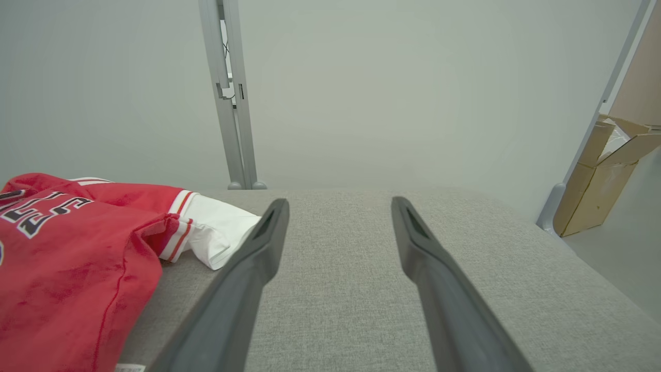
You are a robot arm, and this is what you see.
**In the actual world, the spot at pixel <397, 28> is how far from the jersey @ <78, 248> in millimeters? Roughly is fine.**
655 mm

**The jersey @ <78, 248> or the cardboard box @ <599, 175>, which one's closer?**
the jersey

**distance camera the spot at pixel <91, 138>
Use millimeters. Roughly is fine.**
636 mm

